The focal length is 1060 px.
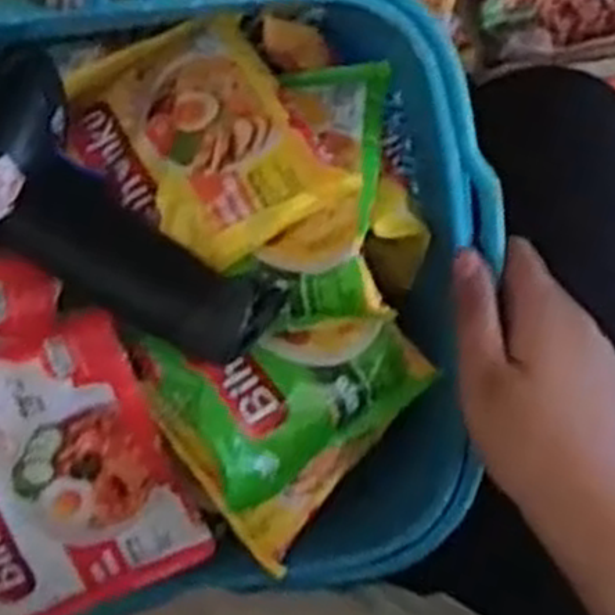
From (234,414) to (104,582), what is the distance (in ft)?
0.340

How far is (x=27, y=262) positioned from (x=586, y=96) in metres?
0.345

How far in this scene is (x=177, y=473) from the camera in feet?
1.603

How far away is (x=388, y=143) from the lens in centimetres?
50.3

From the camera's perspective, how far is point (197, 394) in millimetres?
459

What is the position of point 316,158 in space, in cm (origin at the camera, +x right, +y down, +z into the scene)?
(0.4, -6.4, 45.0)

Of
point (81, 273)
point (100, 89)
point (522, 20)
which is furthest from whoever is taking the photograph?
point (522, 20)

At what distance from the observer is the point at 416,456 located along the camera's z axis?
1.728 feet

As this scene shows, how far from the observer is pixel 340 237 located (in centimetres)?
44.9

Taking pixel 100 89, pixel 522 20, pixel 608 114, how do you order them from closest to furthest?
pixel 100 89 → pixel 608 114 → pixel 522 20

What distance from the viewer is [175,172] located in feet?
1.504

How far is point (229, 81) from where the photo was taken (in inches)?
18.88

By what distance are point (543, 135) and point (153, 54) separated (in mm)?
249

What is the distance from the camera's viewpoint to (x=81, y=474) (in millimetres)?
466

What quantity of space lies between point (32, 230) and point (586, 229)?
33.1 centimetres

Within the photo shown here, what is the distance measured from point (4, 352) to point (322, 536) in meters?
0.179

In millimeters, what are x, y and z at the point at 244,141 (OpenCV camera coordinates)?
(-28, -73, 460)

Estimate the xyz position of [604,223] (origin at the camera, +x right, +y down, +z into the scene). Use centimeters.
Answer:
(17.0, -4.9, 61.5)

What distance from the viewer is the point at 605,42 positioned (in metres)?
0.689

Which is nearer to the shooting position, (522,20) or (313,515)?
(313,515)

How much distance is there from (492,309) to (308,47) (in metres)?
0.163

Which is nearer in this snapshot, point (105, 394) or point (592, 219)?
point (105, 394)

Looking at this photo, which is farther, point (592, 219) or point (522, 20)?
point (522, 20)
